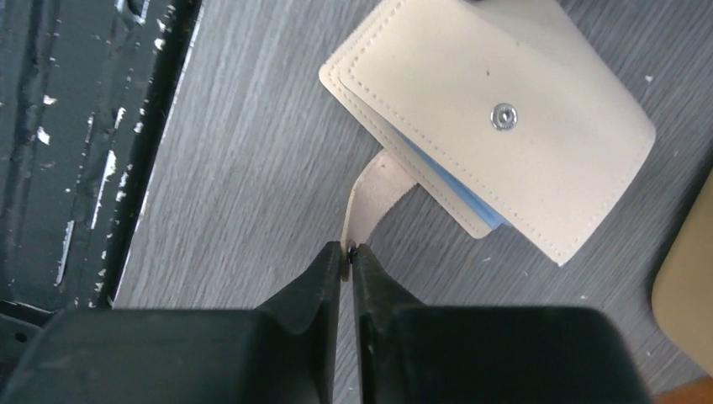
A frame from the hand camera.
camera range to the point at column 575, row 263: 17 cm
the point at column 359, row 268-to-point at column 132, row 81 depth gap: 3 cm
distance from the point at column 170, row 196 to the point at column 84, row 362: 15 cm
the point at column 84, row 362 observed depth: 3 cm
distance from camera to the point at column 665, row 19: 14 cm
farther object (the point at column 346, row 18 | the point at column 170, row 196): the point at column 170, row 196
